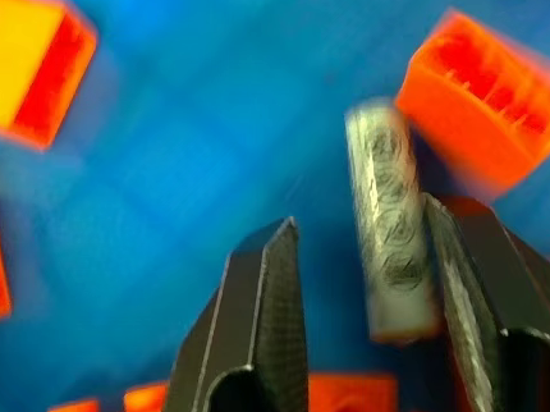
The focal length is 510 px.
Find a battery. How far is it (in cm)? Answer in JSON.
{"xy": [402, 310], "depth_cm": 10.2}
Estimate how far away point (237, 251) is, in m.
0.095
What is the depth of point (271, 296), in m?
0.079
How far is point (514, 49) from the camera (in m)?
0.127
